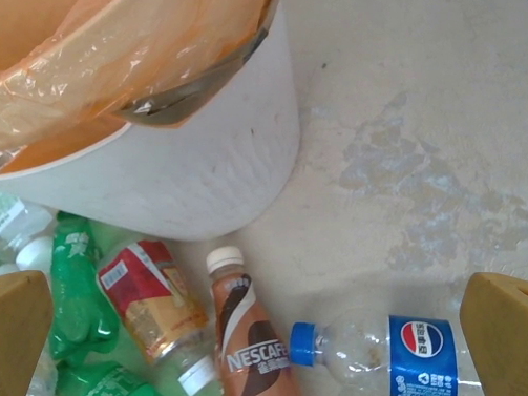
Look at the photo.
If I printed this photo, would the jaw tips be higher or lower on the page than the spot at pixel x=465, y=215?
In the photo, the jaw tips appear lower than the spot at pixel x=465, y=215.
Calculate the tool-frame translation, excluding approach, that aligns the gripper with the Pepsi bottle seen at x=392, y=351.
In the end effector's frame, pointing the fingers straight at the Pepsi bottle seen at x=392, y=351 calls for a shift of 9.3 centimetres right and 17.9 centimetres down.
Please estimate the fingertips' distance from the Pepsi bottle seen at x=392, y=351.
Close to 23.4 centimetres.
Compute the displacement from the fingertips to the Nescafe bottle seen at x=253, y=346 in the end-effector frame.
0.2 centimetres left, 20.1 centimetres down and 13.8 centimetres forward to get there.
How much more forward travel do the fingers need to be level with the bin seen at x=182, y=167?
Looks like 13.2 centimetres.
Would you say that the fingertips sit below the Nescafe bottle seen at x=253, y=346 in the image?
No.
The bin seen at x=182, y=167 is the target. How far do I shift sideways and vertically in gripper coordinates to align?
Aligning the claw with the bin seen at x=182, y=167 in the gripper frame takes 4.2 centimetres left and 4.4 centimetres down.
